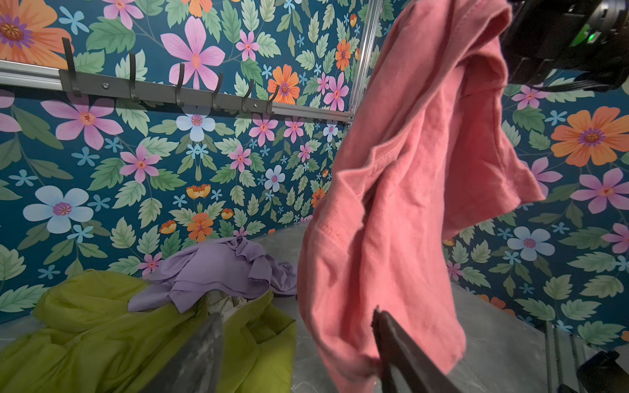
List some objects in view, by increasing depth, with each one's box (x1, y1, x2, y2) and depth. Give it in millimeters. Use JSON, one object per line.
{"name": "olive green cloth", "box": [0, 271, 207, 393], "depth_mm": 310}
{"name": "black hook rack", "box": [62, 38, 82, 97], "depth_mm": 326}
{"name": "olive green cloth", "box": [217, 291, 296, 393], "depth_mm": 400}
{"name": "purple cloth garment", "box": [128, 237, 297, 313], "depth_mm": 467}

